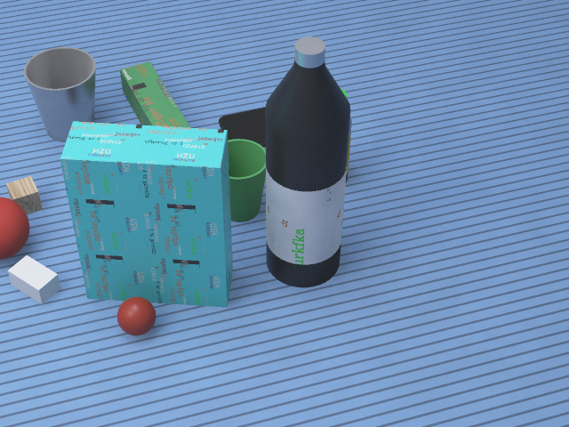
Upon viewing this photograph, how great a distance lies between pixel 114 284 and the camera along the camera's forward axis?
1146 mm

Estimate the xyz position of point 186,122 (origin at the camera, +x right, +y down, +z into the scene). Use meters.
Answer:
(-0.128, -0.119, 1.328)

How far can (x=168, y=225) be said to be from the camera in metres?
1.071

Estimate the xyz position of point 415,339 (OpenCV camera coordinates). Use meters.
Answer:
(0.146, 0.140, 1.132)

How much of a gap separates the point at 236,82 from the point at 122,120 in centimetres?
17.7

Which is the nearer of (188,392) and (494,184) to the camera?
(188,392)

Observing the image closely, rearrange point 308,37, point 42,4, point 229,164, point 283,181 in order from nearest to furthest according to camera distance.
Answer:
point 308,37 → point 283,181 → point 229,164 → point 42,4

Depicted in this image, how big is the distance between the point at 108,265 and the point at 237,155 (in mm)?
228

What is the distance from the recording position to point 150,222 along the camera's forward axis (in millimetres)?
1070

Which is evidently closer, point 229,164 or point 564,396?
point 564,396

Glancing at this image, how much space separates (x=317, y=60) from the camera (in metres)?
0.990

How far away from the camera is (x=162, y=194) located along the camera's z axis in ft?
3.409

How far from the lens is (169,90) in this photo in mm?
1440

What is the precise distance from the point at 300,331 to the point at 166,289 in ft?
0.519

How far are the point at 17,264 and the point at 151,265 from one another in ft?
0.557

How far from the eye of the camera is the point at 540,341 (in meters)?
1.132

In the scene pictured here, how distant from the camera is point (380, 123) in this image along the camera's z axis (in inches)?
54.87
